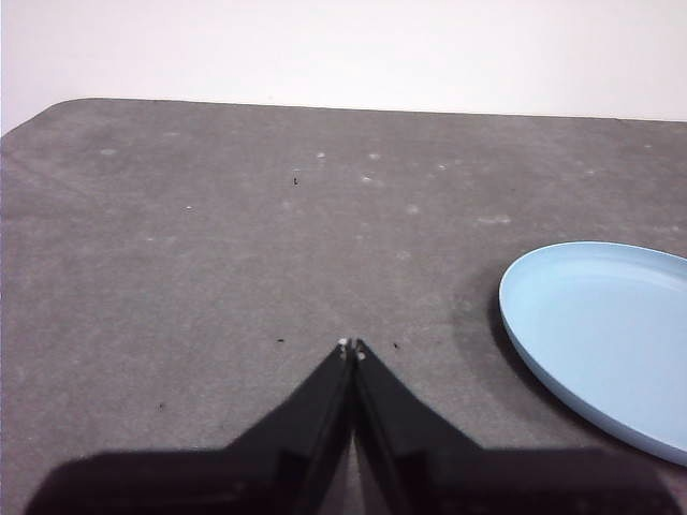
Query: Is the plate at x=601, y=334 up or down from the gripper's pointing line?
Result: Down
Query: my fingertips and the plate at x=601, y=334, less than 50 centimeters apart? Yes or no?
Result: Yes
